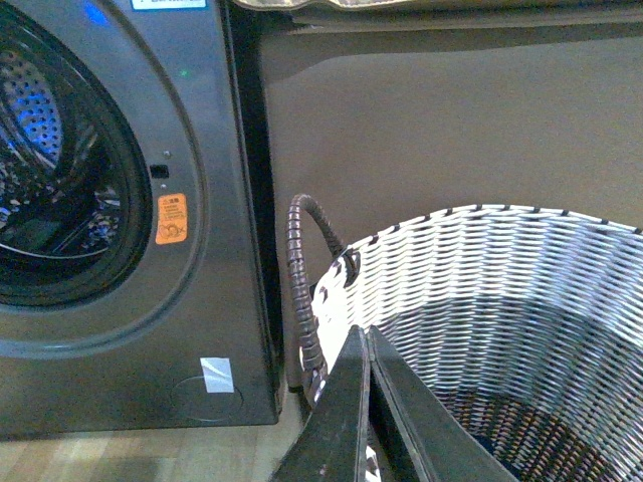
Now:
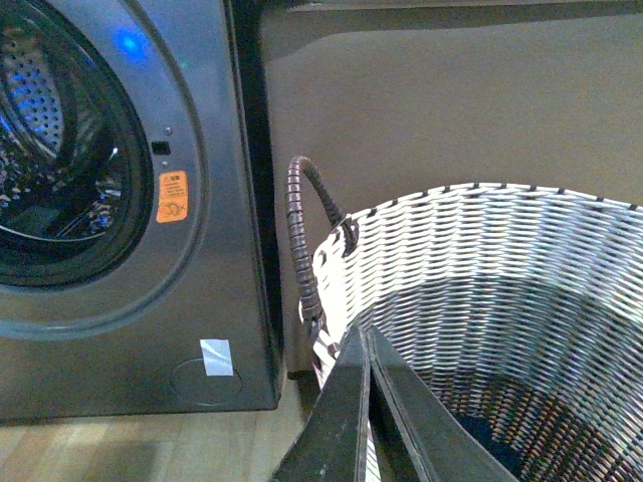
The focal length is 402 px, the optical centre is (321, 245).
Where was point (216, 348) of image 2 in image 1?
[216, 366]
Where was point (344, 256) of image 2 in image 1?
[345, 286]
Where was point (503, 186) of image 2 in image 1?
[507, 207]
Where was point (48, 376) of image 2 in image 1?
[48, 392]
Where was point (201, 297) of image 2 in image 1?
[201, 317]
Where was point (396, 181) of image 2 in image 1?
[398, 202]
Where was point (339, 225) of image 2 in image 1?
[340, 256]
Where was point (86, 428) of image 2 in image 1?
[86, 443]
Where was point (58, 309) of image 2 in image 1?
[57, 328]
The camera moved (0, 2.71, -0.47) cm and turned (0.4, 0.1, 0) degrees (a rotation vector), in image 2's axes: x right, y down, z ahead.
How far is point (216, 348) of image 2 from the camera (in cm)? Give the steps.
Match in image 1: (216, 366)
Lens distortion: small
Corrected for the turn = (216, 366) rotated by (-0.4, -0.1, 0) degrees = (215, 369)
Parallax in y = 369 - 348 = 21 px
Pixels from centre = 369 - 245 = 124 px
Depth = (focal length · move down - pixels from centre · move ahead) / parallax = (402 · 2.71 - 124 · (-0.47)) / 21 = (1089.42 - (-58.28)) / 21 = 1147.7 / 21 = 54.7 cm
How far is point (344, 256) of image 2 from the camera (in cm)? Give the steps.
Match in image 1: (345, 286)
Lens distortion: small
Corrected for the turn = (345, 286) rotated by (-0.4, -0.1, 0) degrees = (344, 289)
Parallax in y = 289 - 256 = 33 px
Pixels from centre = 289 - 245 = 44 px
Depth = (focal length · move down - pixels from centre · move ahead) / parallax = (402 · 2.71 - 44 · (-0.47)) / 33 = (1089.42 - (-20.68)) / 33 = 1110.1 / 33 = 33.6 cm
